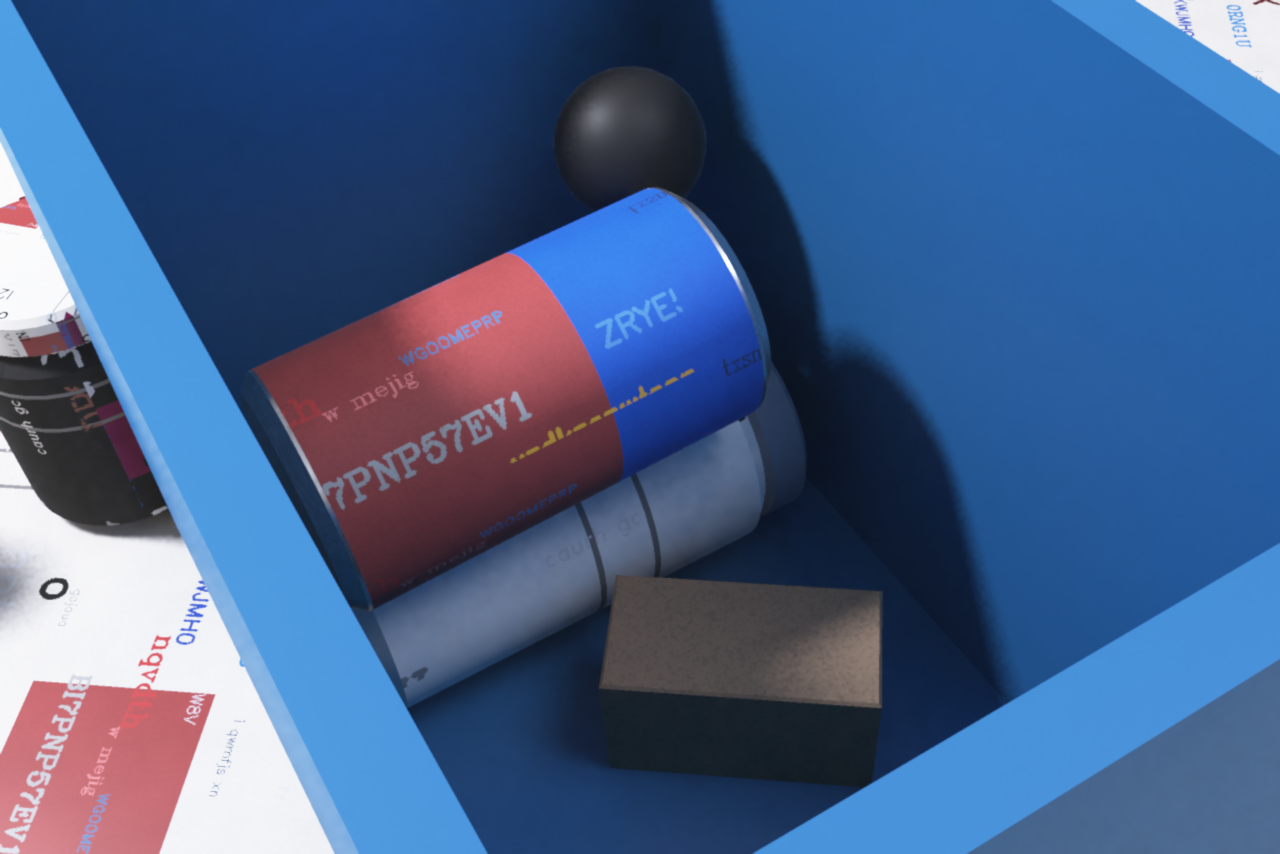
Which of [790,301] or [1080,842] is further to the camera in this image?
[790,301]

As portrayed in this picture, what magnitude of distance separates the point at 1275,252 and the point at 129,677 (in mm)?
350

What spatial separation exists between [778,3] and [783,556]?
17.6 centimetres

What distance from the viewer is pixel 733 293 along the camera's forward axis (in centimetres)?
36.7

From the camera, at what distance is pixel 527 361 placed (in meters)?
0.351

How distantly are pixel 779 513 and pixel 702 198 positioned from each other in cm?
10.5

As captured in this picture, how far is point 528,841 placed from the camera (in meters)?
0.412

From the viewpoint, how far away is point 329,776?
7.28 inches

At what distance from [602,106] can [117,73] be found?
0.404 ft

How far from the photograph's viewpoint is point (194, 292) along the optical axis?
0.423m

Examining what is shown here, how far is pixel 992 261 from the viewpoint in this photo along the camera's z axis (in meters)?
0.345

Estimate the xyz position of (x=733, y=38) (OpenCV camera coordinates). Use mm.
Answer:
(26, -107, 412)

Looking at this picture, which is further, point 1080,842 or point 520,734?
point 520,734

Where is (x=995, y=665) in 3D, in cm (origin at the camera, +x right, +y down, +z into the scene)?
(10.3, 6.9, 43.0)

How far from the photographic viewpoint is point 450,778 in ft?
1.400

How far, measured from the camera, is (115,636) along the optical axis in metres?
0.470

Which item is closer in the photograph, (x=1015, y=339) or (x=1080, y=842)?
(x=1080, y=842)

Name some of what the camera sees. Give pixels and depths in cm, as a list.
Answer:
- box (743, 680): 39.2 cm
